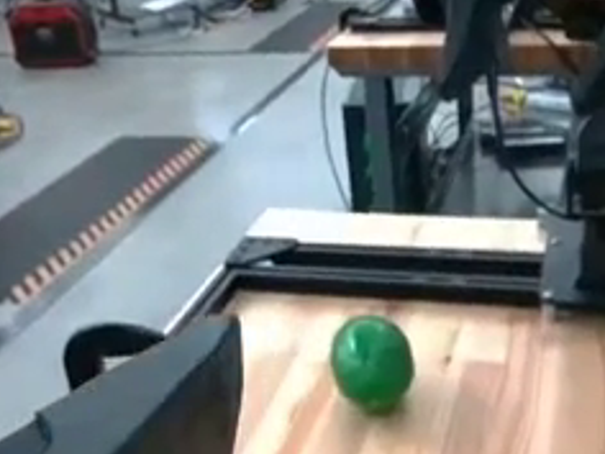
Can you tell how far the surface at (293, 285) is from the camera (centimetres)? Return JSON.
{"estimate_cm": 85}

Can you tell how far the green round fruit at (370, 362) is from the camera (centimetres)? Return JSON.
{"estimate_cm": 65}

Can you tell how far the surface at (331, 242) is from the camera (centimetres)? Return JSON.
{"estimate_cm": 92}

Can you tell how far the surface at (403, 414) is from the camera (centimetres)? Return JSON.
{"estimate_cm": 66}

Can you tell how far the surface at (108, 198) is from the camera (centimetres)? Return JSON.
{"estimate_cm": 357}

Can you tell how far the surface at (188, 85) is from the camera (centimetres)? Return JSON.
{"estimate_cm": 500}

